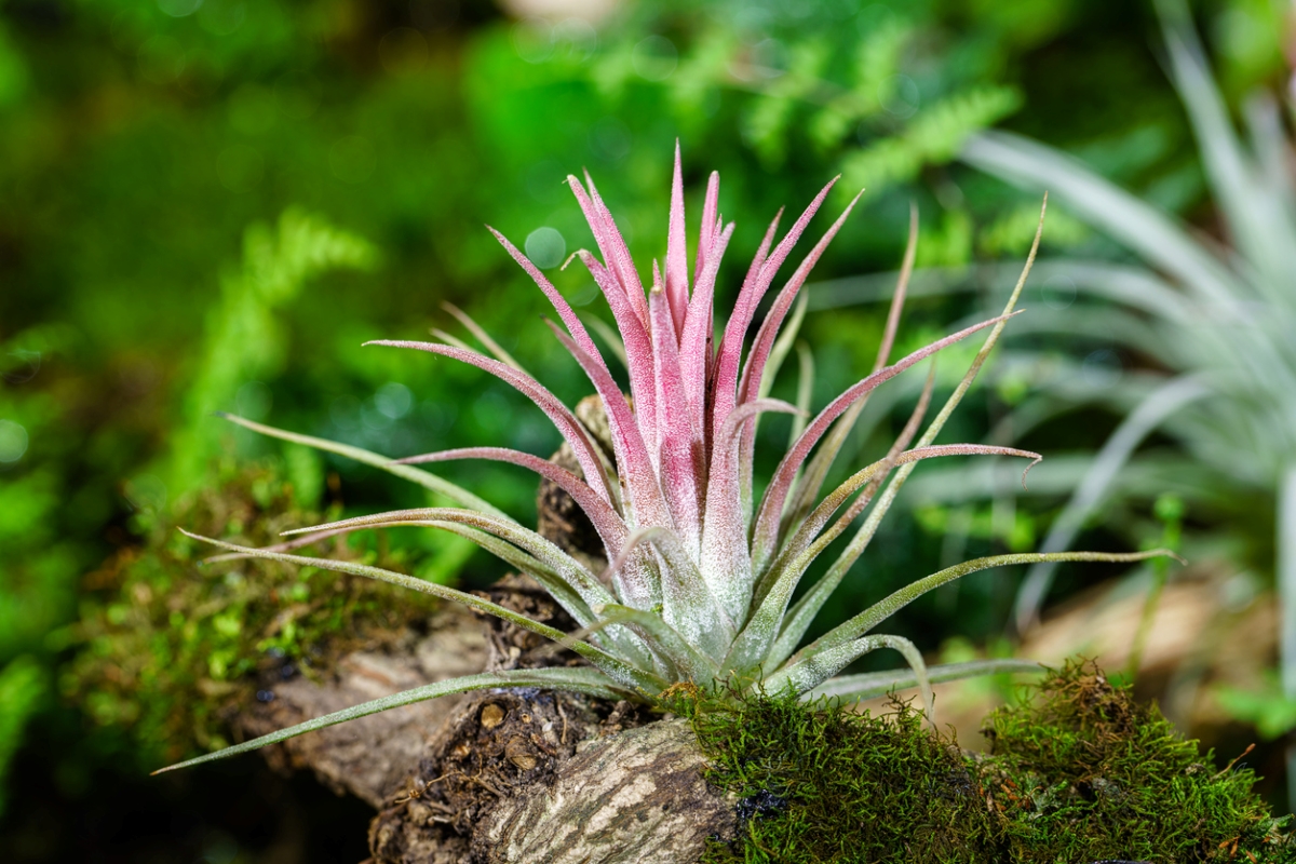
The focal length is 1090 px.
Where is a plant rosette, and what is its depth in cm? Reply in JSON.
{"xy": [685, 487], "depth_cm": 12.5}
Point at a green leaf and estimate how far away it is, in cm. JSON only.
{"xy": [429, 690], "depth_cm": 11.7}
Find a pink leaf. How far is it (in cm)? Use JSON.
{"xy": [674, 426], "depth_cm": 12.3}
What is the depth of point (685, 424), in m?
0.123
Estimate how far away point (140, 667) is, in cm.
17.0
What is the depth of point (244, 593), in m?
0.160
